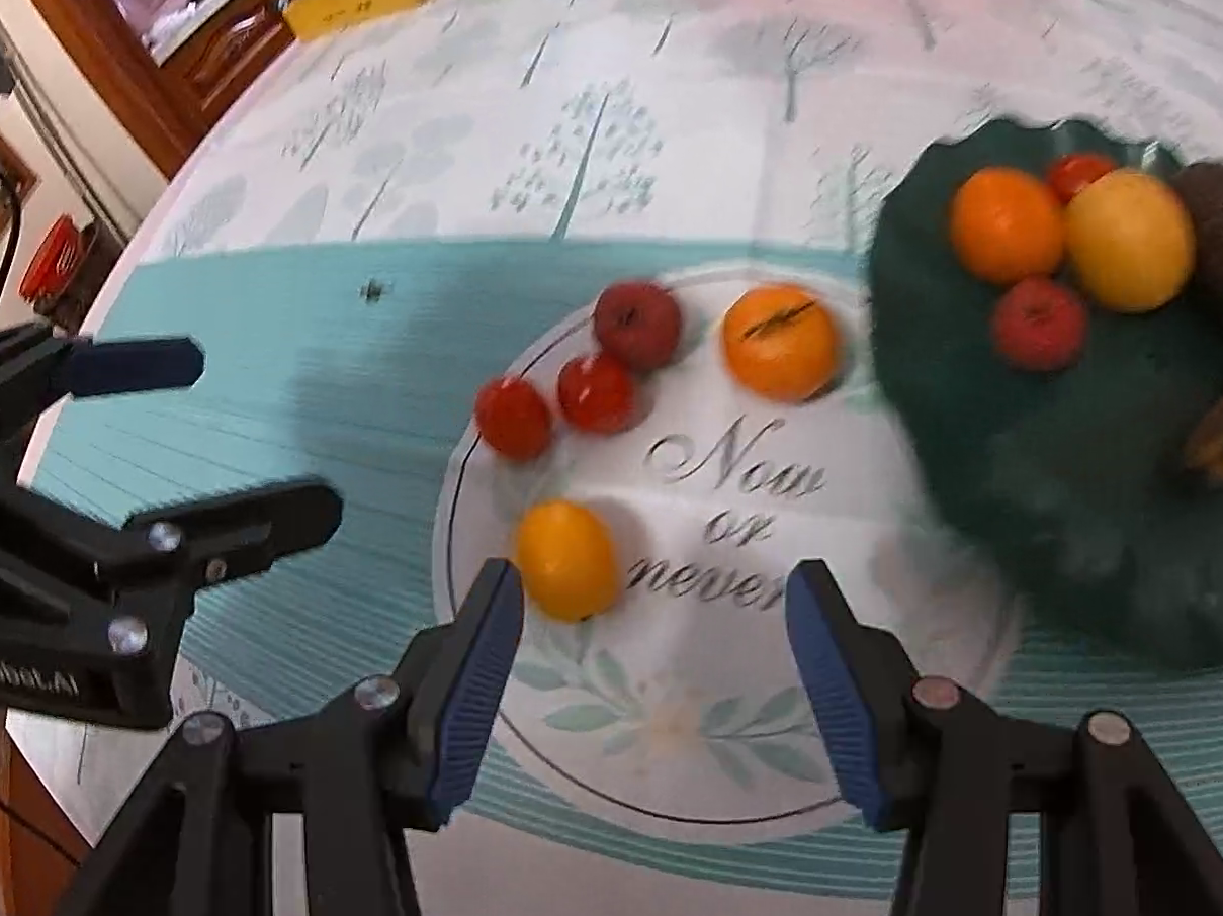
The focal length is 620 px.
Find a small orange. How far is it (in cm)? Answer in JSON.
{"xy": [566, 561], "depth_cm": 16.9}
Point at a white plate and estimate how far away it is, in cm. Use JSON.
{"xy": [888, 517], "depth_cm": 18.5}
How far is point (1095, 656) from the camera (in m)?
0.15
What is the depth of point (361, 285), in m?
0.28
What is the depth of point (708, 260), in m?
0.25
